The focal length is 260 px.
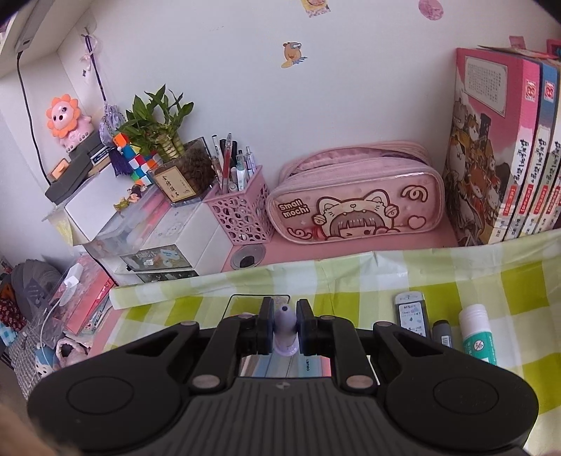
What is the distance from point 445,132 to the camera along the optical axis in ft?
0.94

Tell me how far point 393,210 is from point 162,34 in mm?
409

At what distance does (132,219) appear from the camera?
13.31 inches

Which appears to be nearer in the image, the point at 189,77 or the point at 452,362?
the point at 452,362

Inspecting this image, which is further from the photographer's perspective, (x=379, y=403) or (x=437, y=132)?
(x=437, y=132)

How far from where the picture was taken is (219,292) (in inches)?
14.09

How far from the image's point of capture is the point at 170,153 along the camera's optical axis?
34.9cm

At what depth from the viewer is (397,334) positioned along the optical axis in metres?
0.08

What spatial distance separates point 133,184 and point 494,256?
52.2cm

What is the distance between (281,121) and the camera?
0.34 m

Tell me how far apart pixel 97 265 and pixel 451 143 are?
32.74 inches

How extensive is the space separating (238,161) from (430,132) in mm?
270

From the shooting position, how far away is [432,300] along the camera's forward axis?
24.3 cm

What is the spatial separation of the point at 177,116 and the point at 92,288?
52.7 cm

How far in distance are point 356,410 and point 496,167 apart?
24.1 cm

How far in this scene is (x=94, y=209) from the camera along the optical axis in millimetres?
323

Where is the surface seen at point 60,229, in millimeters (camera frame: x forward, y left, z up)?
(313, 363, 23)

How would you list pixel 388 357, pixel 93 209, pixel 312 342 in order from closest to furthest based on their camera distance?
1. pixel 388 357
2. pixel 312 342
3. pixel 93 209

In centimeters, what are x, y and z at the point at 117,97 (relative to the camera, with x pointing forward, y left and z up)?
(32.8, 28.0, 24.9)

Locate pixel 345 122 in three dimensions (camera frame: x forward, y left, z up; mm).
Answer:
(323, -87, 165)

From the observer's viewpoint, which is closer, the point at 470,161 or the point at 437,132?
the point at 470,161

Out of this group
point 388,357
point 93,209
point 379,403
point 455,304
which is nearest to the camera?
point 379,403

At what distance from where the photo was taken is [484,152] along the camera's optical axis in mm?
191
